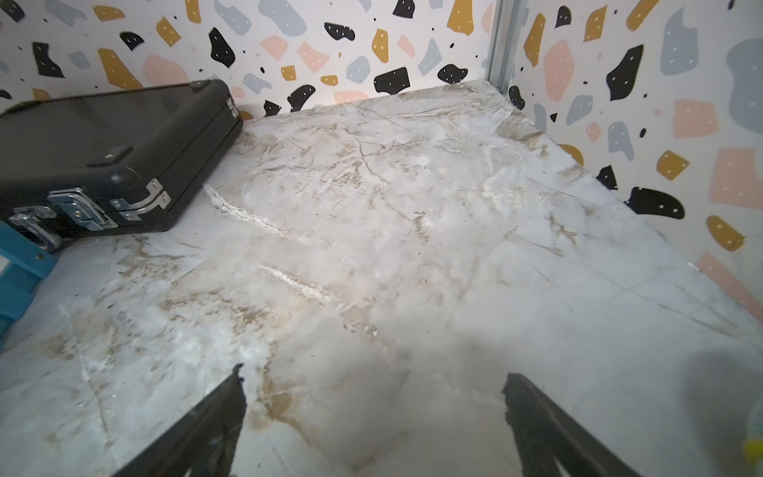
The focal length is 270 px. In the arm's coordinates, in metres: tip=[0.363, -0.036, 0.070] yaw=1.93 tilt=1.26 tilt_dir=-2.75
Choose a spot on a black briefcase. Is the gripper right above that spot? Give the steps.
Black briefcase: pixel (103, 157)
Going straight down, the gripper lands at: (389, 430)
Error right in the picture ~ -0.227 m
Error up in the picture ~ 0.165 m
Picture right, in the arm's axes = (cos(yaw), sin(yaw)) = (cos(1.93), sin(1.93)) = (-0.352, 0.936)
Picture up, in the arm's axes = (-sin(yaw), cos(yaw)) = (-0.936, -0.352)
Move = error right * picture right + error up * picture up = -0.227 * (-0.352, 0.936) + 0.165 * (-0.936, -0.352) = (-0.075, -0.271) m
New position = tip + move = (0.363, -0.036) + (-0.075, -0.271) = (0.288, -0.307) m
Length of the move = sqrt((-0.075)**2 + (-0.271)**2) = 0.281 m
Lined up (within 0.02 m)? 0.281 >= 0.02, so no
